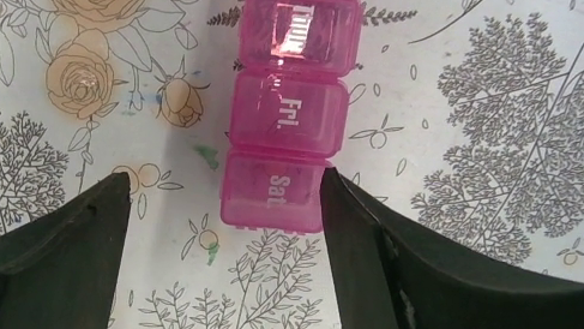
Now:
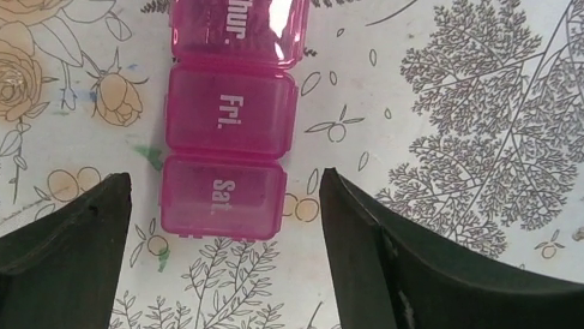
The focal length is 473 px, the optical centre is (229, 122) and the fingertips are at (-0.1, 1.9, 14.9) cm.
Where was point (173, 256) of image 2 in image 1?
[222, 250]
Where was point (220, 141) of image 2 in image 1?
[277, 140]
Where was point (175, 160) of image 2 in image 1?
[237, 156]
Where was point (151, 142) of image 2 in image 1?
[209, 142]
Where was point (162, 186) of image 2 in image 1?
[223, 181]
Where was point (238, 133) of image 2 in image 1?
[294, 134]
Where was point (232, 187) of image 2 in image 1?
[287, 182]
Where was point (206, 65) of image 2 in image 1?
[269, 72]
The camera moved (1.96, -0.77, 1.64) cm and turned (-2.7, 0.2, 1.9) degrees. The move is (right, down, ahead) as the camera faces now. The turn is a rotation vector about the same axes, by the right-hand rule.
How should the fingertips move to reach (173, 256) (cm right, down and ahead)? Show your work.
Same point in image 1: (222, 250)
Lens distortion: small
With the camera's turn undone = (222, 250) rotated by (2.7, -0.2, -1.9) degrees = (224, 227)
Shift in x = 224 - 173 = 51 px
Pixels from centre = 224 - 229 = -5 px
Depth = (focal length × move right - pixels from centre × move ahead) / shift = (473 × 1.96 - (-5) × 1.64) / 51 = (927.08 - (-8.2)) / 51 = 935.28 / 51 = 18.3 cm
Right of the camera = (x - centre x) × depth / focal length = (173 - 229) × 18.3 / 473 = -2.2 cm
Down from the camera = (y - centre y) × depth / focal length = (256 - 122) × 18.3 / 473 = 5.2 cm
From the fingertips = (right, down, depth) - fingertips = (-2.2, 5.2, 18.3) - (-0.1, 1.9, 14.9) = (-2.1, 3.3, 3.4) cm
Between the fingers? no
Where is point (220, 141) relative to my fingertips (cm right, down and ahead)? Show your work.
Same point in image 1: (277, 140)
Lens distortion: small
With the camera's turn undone = (277, 140) rotated by (2.7, -0.2, -1.9) degrees = (276, 116)
Shift in x = 276 - 220 = 56 px
Pixels from centre = 276 - 229 = 47 px
Depth = (focal length × move right - pixels from centre × move ahead) / shift = (473 × 1.96 - 47 × 1.64) / 56 = (927.08 - 77.08) / 56 = 850 / 56 = 15.2 cm
Right of the camera = (x - centre x) × depth / focal length = (220 - 229) × 15.2 / 473 = -0.3 cm
Down from the camera = (y - centre y) × depth / focal length = (141 - 122) × 15.2 / 473 = 0.6 cm
From the fingertips = (right, down, depth) - fingertips = (-0.3, 0.6, 15.2) - (-0.1, 1.9, 14.9) = (-0.2, -1.3, 0.3) cm
Between the fingers? maybe
